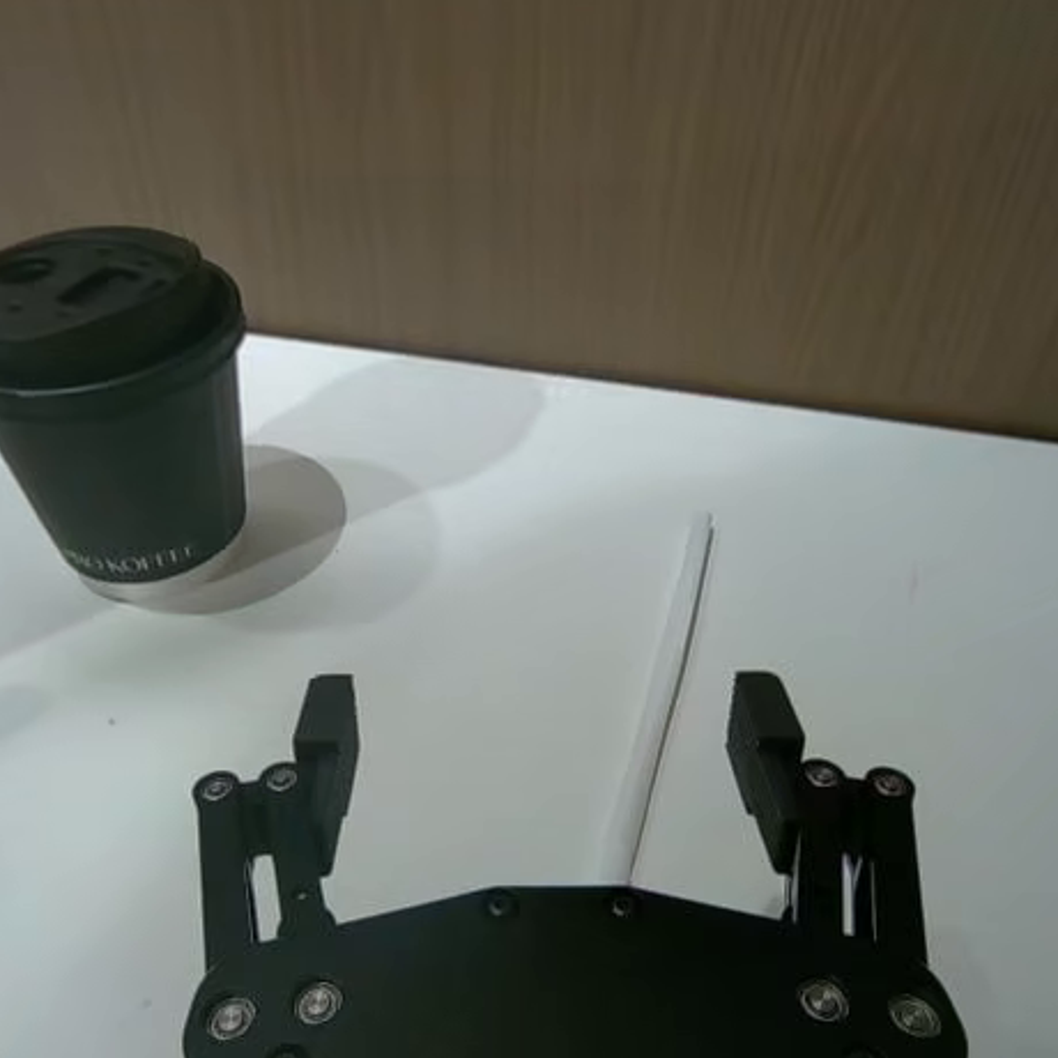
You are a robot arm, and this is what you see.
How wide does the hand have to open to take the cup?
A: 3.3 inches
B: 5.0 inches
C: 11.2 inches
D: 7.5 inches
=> A
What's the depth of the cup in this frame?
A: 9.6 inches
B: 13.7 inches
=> A
